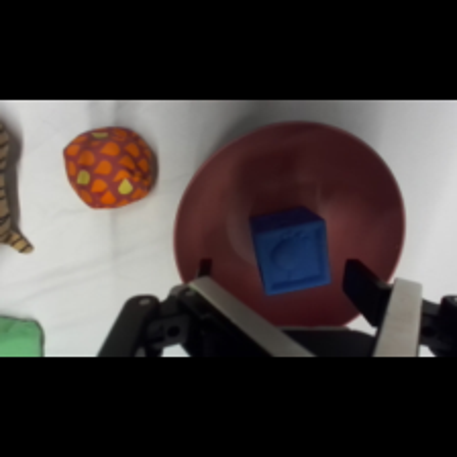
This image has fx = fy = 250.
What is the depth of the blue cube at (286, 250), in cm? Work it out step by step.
Actual span ≈ 5.7 cm
Edges: (255, 257), (325, 243)
Apparent span = √((325 − 255)² + (257 − 243)²) = 71 px
Depth = focal length × actual span / apparent span = 250 × 5.7 / 71 = 20.1 cm
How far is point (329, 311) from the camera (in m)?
0.224
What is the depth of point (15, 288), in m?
0.258
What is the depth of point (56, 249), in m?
0.248
